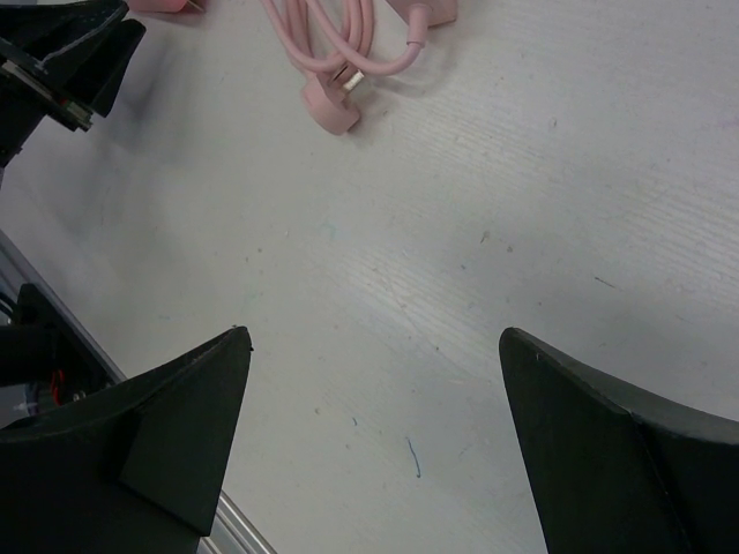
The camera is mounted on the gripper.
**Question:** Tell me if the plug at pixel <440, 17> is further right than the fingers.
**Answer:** yes

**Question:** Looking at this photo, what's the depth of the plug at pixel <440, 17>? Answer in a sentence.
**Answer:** The depth is 24.5 cm.

